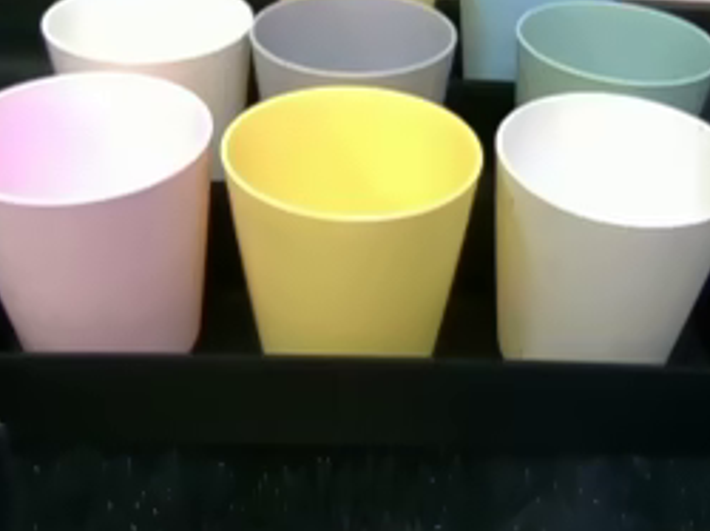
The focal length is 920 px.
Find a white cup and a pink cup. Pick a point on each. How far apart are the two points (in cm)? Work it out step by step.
White cup: at (617, 225), depth ≈ 23.6 cm
Pink cup: at (83, 205), depth ≈ 24.1 cm
Difference across the image ≈ 13.9 cm
Depth difference = 24.1 - 23.6 = 0.5 cm
Distance = sqrt(difference across the image^2 + depth difference^2) = sqrt(13.9^2 + 0.5^2) = 13.9 cm
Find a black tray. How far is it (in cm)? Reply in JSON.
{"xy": [364, 398], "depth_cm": 26.5}
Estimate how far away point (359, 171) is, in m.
0.296
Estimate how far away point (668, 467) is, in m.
0.282
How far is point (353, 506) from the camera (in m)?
0.265
